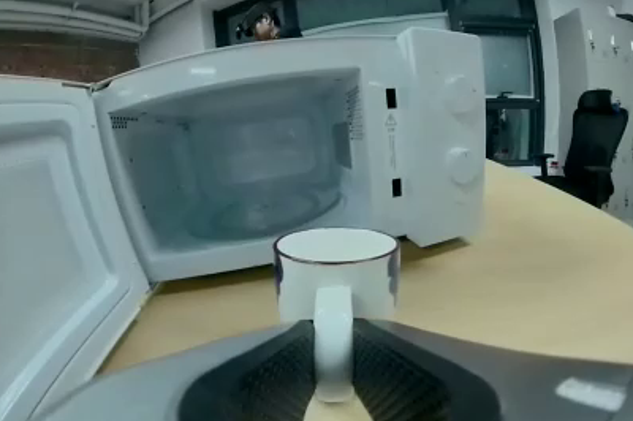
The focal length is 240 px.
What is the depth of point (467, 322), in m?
0.176
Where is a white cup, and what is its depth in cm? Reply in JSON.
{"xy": [337, 269], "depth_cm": 11.6}
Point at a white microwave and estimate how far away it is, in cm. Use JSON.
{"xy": [288, 155], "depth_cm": 50.8}
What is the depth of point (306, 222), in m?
0.312
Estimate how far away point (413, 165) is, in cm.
25.7
